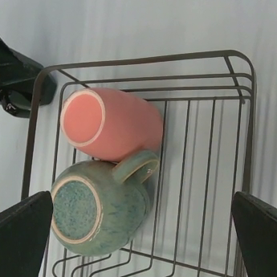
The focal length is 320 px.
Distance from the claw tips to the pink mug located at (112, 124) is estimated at 162 mm.
